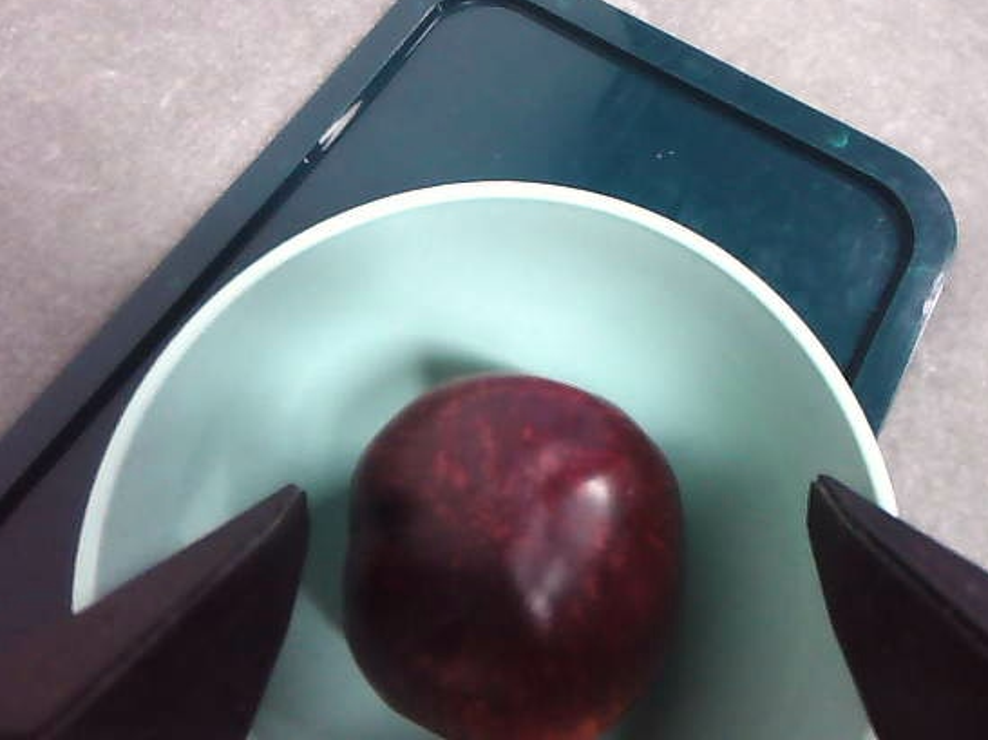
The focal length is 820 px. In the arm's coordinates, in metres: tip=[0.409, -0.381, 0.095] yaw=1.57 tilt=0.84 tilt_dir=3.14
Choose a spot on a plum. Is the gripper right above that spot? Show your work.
Plum: at (514, 556)
Spot straight below the gripper: (568, 510)
Offset right in the picture ≈ -0.009 m
Offset up in the picture ≈ -0.006 m
Picture right, in the arm's axes = (cos(yaw), sin(yaw)) = (cos(1.57), sin(1.57)) = (0.001, 1.000)
Picture up, in the arm's axes = (-sin(yaw), cos(yaw)) = (-1.000, 0.001)
Move = offset right × picture right + offset up × picture up = -0.009 × (0.001, 1.000) + (-0.006) × (-1.000, 0.001) = (0.006, -0.009) m
Target = tip + move = (0.409, -0.381) + (0.006, -0.009) = (0.415, -0.390) m
Length of the move = √(0.006² + (-0.009)²) = 0.011 m
Lined up (within 0.02 m)? 0.011 < 0.02, so yes
